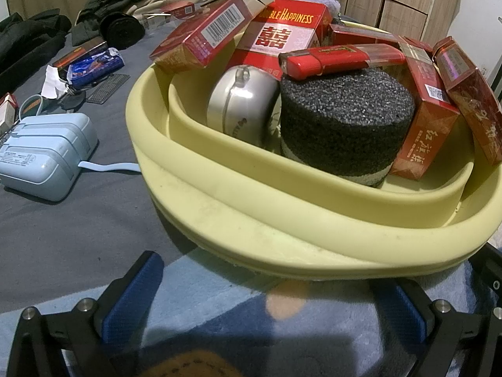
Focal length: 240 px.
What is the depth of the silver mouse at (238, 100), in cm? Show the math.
Actual span ≈ 3.0 cm
Edges: (212, 91), (272, 112)
Span in the image = √((272 − 212)² + (112 − 91)²) = 64 px
Depth = focal length × actual span ÷ span in the image = 240 × 3.0 ÷ 64 = 11.2 cm
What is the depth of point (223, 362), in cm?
7.4
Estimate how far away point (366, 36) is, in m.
0.12
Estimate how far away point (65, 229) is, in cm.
10.9
